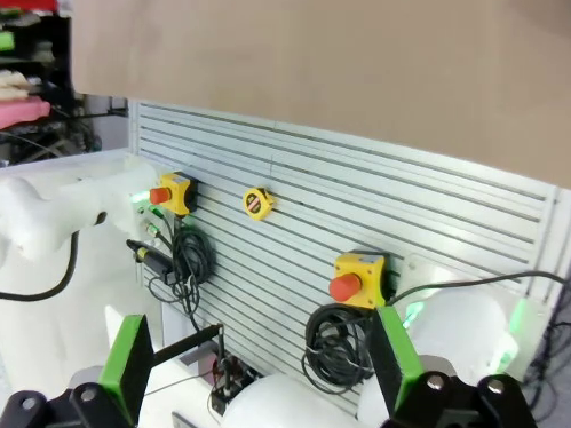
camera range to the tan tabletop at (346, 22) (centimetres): 45.7
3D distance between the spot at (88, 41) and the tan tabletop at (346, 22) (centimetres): 70.7
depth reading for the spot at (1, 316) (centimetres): 166.9
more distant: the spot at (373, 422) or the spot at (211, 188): spot at (211, 188)
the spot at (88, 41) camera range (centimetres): 86.5
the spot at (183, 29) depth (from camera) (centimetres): 63.9
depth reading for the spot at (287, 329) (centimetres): 85.2
